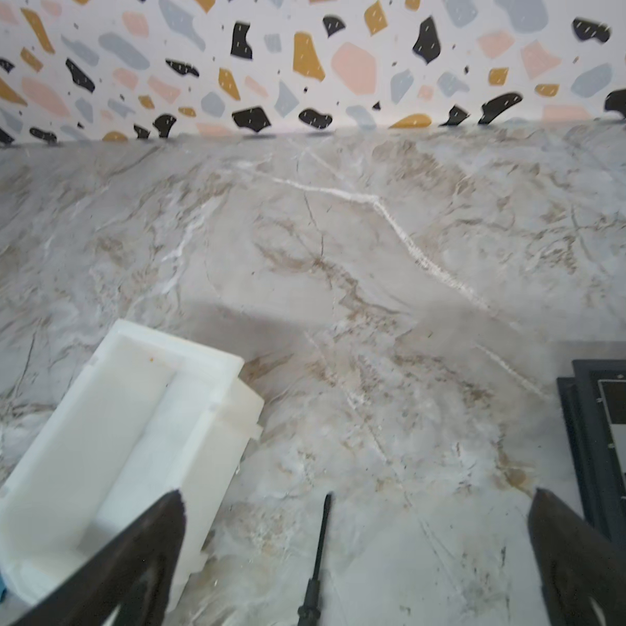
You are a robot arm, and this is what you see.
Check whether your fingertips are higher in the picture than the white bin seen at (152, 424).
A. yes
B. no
B. no
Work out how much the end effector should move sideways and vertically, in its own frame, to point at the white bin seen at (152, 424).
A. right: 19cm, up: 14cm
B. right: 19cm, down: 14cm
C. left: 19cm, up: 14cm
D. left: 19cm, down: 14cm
D. left: 19cm, down: 14cm
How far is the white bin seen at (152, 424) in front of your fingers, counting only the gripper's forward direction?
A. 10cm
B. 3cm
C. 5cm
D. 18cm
D. 18cm
